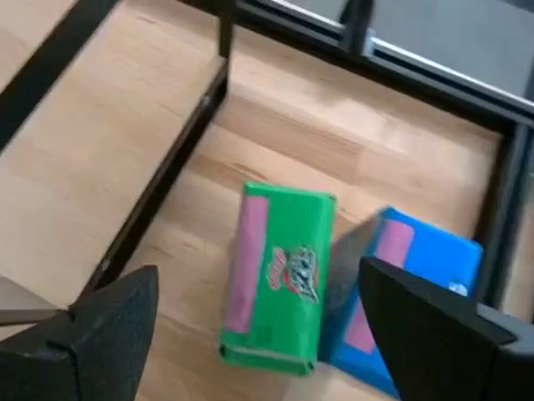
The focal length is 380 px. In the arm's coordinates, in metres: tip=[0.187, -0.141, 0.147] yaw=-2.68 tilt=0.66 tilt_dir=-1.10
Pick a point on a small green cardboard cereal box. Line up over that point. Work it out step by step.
Small green cardboard cereal box: at (277, 277)
Going straight down, the gripper lands at: (254, 285)
Offset right in the picture ~ 0.009 m
Offset up in the picture ~ 0.002 m
Picture right, in the arm's axes = (cos(yaw), sin(yaw)) = (cos(-2.68), sin(-2.68)) = (-0.895, -0.445)
Picture up, in the arm's axes = (-sin(yaw), cos(yaw)) = (0.445, -0.895)
Move = offset right * picture right + offset up * picture up = 0.009 * (-0.895, -0.445) + 0.002 * (0.445, -0.895) = (-0.007, -0.006) m
New position = tip + move = (0.187, -0.141) + (-0.007, -0.006) = (0.180, -0.147) m
Distance to move = sqrt((-0.007)**2 + (-0.006)**2) = 0.009 m
Lined up to begin with (within 0.02 m)? 0.009 < 0.02, so yes
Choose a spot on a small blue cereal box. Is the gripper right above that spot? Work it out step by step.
Small blue cereal box: at (436, 257)
Going straight down, the gripper lands at: (254, 285)
Offset right in the picture ~ 0.076 m
Offset up in the picture ~ 0.012 m
Picture right, in the arm's axes = (cos(yaw), sin(yaw)) = (cos(-2.68), sin(-2.68)) = (-0.895, -0.445)
Picture up, in the arm's axes = (-sin(yaw), cos(yaw)) = (0.445, -0.895)
Move = offset right * picture right + offset up * picture up = 0.076 * (-0.895, -0.445) + 0.012 * (0.445, -0.895) = (-0.063, -0.045) m
New position = tip + move = (0.187, -0.141) + (-0.063, -0.045) = (0.124, -0.186) m
Distance to move = sqrt((-0.063)**2 + (-0.045)**2) = 0.077 m
Lined up (within 0.02 m)? 0.077 >= 0.02, so no
